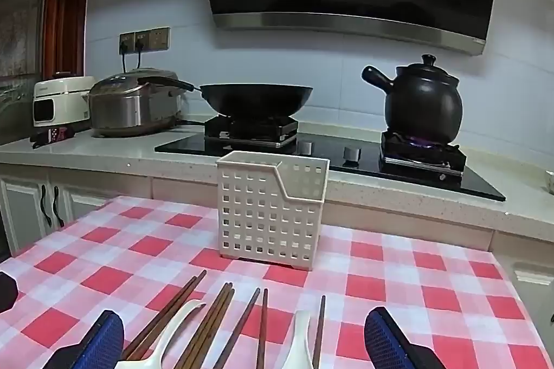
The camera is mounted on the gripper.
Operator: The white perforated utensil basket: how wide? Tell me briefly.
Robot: Around 14.3 centimetres, I'd say.
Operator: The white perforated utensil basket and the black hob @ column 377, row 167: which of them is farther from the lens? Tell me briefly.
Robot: The black hob is the farther one.
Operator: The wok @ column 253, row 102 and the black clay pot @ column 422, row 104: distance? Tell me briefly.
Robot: Straight line: 41.0 centimetres.
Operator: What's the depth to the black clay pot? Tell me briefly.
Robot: 66.5 centimetres.
